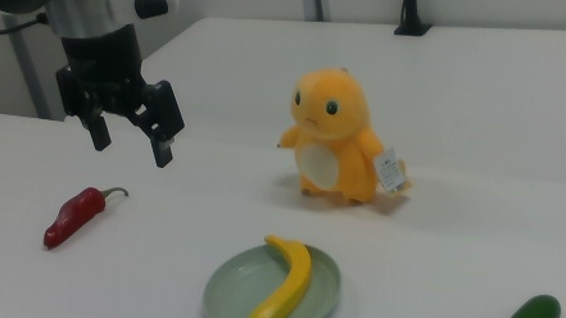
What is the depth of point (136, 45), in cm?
81.7
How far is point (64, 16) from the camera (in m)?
0.75
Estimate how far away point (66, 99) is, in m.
0.88
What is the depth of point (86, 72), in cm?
79.9
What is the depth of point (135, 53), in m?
0.81
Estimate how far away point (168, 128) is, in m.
0.83
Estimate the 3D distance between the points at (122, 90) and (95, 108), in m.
0.06
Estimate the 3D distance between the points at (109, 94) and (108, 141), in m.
0.10
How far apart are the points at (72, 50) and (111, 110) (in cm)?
9.0
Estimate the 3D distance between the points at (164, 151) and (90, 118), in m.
0.10
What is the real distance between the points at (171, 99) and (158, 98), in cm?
2.0
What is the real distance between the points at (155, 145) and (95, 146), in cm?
9.8
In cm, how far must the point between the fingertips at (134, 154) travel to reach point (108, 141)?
4.5
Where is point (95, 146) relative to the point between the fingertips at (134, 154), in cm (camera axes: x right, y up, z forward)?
-4.7, 0.9, 0.9
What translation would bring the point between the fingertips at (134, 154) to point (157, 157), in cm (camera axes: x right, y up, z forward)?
3.4, -0.5, -3.8
